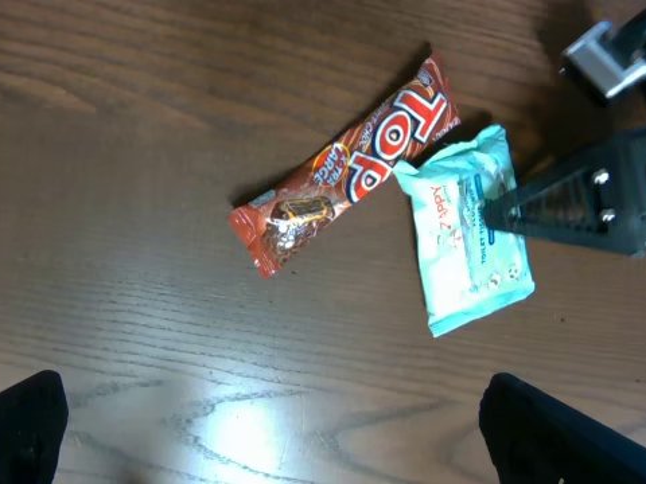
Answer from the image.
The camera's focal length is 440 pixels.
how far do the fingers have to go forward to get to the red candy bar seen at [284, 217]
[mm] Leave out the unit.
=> 190
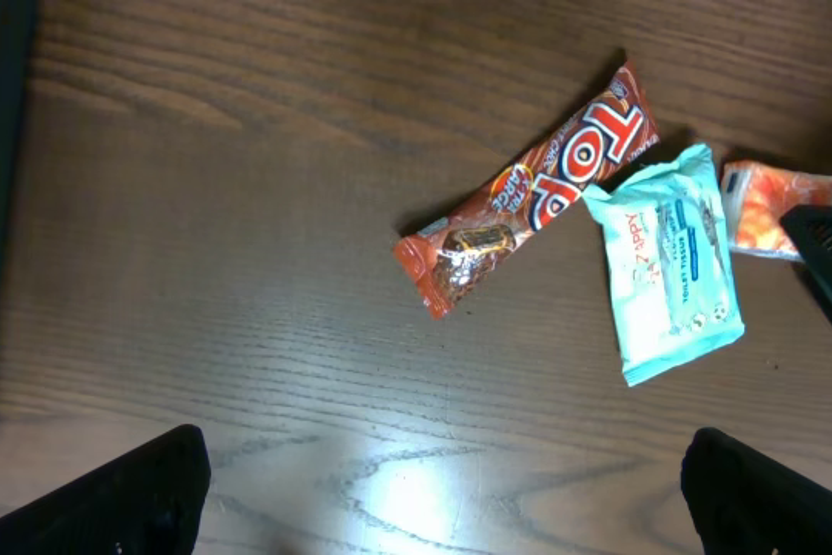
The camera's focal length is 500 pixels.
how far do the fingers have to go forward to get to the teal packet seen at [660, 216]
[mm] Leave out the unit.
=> 196
